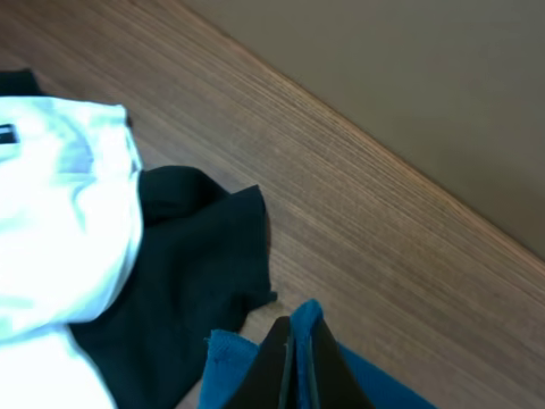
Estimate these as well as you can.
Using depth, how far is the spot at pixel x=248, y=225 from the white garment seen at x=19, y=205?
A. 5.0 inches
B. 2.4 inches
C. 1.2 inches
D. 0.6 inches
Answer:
A.
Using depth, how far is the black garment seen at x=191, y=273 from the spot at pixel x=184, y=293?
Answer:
0.5 inches
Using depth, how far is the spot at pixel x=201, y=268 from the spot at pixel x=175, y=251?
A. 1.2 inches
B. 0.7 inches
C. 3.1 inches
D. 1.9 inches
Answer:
B.
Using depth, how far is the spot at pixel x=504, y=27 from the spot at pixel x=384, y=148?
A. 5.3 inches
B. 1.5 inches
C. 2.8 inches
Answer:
A.
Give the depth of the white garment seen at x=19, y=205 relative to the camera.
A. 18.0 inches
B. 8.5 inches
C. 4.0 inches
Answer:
B.
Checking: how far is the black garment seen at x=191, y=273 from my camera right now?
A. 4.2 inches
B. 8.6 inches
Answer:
B.
